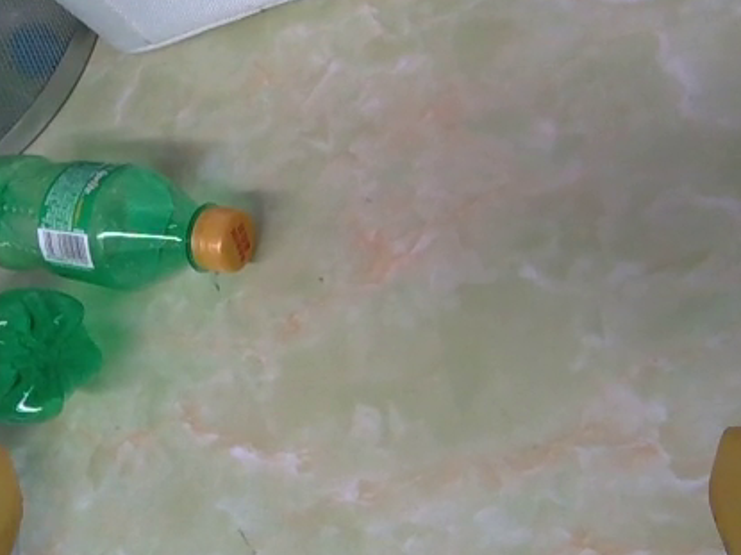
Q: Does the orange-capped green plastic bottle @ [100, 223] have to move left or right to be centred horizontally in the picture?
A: right
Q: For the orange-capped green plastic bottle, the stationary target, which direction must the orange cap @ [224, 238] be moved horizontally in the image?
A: left
